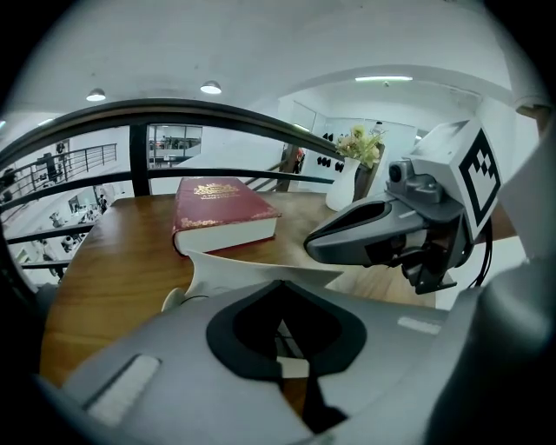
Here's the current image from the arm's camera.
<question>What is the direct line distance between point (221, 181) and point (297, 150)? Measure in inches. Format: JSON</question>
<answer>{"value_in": 81.8}</answer>
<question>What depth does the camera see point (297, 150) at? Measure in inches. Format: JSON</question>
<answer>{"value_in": 81.2}</answer>
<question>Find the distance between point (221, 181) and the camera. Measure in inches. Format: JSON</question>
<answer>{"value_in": 13.5}</answer>
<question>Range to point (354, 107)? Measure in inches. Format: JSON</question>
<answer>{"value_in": 95.0}</answer>
